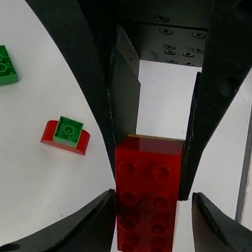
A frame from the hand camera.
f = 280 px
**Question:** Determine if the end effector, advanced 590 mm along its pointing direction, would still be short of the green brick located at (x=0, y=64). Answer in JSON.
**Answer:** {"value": false}

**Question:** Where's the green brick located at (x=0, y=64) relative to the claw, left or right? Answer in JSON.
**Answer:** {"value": "left"}

